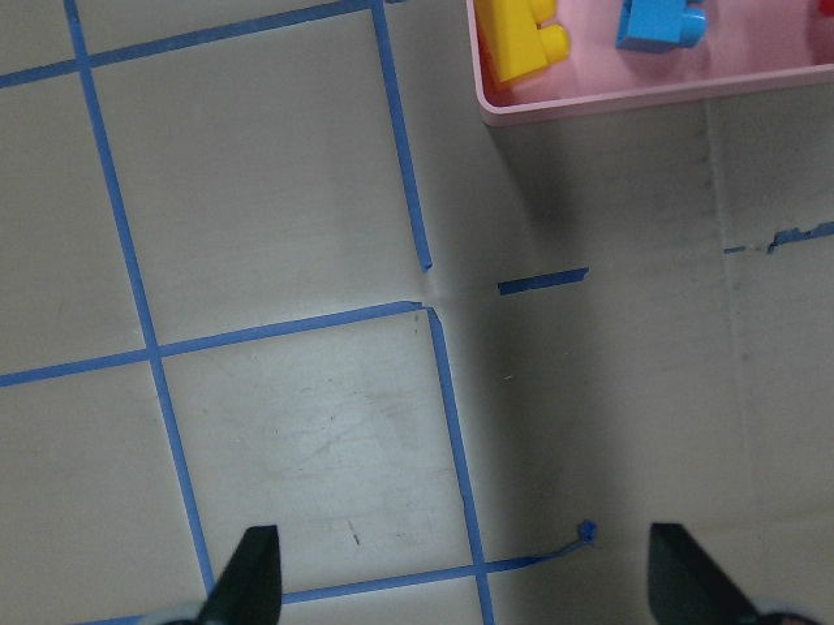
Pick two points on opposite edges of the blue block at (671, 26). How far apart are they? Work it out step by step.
Actual size ~ 6.1 cm
Endpoints: (619, 26), (706, 26)
Size in pixels = 706 - 619 = 87 px
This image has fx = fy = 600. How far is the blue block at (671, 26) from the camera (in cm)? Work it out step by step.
Distance from the camera = focal length * actual size / size in pixels = 600 * 6.1 / 87 = 42.1 cm
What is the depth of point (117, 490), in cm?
52.9
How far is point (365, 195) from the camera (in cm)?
48.8
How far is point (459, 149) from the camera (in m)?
0.480
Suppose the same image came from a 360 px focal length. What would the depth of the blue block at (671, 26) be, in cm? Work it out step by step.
Distance from the camera = focal length * actual size / size in pixels = 360 * 6.1 / 87 = 25.2 cm
